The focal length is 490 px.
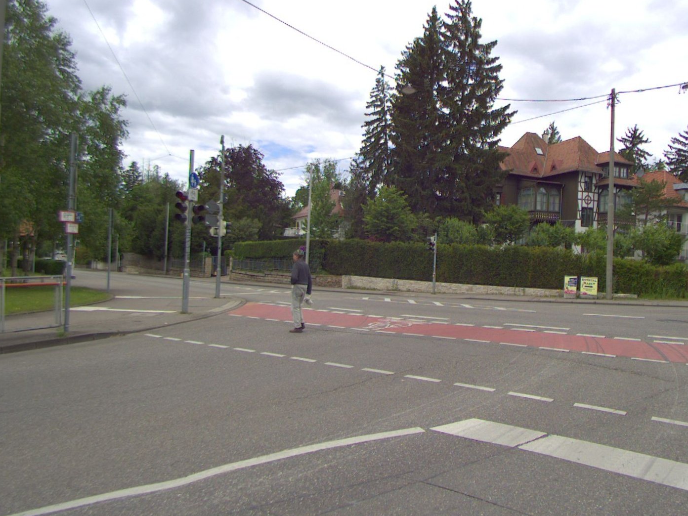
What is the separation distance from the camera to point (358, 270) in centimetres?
3294

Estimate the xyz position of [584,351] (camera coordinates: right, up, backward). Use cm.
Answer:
(386, -144, -750)

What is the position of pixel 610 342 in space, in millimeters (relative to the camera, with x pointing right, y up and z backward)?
(4674, -1432, -8169)

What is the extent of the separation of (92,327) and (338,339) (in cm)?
497

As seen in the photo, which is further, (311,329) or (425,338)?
(311,329)

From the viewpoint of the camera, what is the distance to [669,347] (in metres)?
7.72

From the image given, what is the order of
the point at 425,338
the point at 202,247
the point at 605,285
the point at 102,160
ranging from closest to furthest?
1. the point at 425,338
2. the point at 102,160
3. the point at 605,285
4. the point at 202,247

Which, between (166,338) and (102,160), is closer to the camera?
(166,338)

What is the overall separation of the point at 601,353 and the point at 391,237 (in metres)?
30.0

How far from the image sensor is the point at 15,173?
733 inches

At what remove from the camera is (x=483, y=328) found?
393 inches

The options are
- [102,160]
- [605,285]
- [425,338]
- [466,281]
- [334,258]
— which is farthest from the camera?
[334,258]

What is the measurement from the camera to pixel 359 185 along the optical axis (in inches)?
2353

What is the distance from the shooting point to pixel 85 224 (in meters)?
19.8

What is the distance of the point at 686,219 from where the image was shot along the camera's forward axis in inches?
2129

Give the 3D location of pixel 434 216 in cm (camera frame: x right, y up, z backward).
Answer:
(700, 310, -3694)

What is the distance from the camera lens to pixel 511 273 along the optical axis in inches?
1056

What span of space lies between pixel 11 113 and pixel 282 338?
51.8 ft

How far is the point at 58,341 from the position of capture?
9101 millimetres

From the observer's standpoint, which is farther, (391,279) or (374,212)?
(374,212)

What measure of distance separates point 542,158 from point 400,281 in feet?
113

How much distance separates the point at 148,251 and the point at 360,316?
209 ft

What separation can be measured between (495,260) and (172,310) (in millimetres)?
19317
